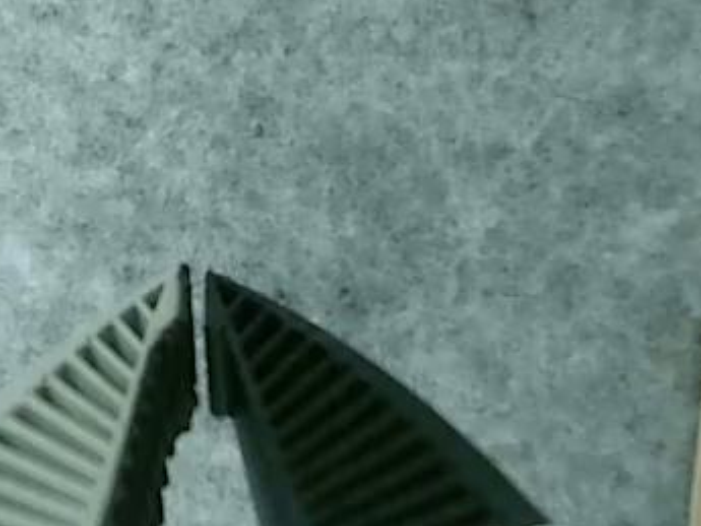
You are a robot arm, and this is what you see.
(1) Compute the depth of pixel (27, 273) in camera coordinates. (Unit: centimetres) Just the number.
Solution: 14.5
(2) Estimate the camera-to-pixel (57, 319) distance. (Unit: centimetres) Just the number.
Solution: 14.7
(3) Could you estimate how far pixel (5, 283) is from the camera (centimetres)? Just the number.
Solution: 14.5
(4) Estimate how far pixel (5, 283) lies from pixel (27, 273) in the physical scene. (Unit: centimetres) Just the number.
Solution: 0.4
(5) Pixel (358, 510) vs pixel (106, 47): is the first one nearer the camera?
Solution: Yep.
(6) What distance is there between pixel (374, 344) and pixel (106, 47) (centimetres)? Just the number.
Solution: 6.4
